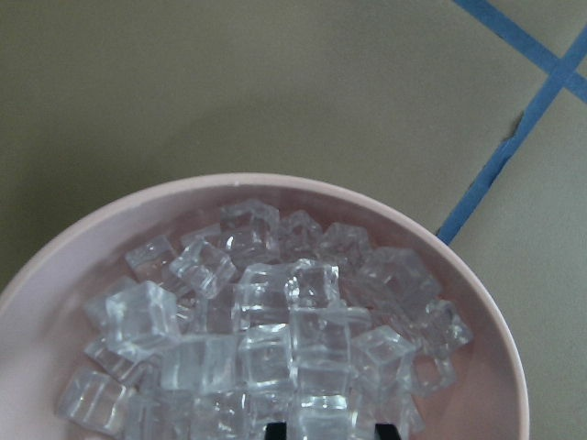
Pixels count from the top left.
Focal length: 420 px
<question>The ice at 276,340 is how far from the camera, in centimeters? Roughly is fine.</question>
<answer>18 centimeters</answer>
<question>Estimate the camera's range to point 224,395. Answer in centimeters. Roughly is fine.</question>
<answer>18 centimeters</answer>
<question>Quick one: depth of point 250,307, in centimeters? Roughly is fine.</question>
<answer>18 centimeters</answer>
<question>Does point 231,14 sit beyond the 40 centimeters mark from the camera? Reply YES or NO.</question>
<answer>NO</answer>
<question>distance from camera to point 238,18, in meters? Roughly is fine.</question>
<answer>0.22 meters</answer>
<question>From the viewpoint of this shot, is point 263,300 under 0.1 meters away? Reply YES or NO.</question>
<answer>NO</answer>
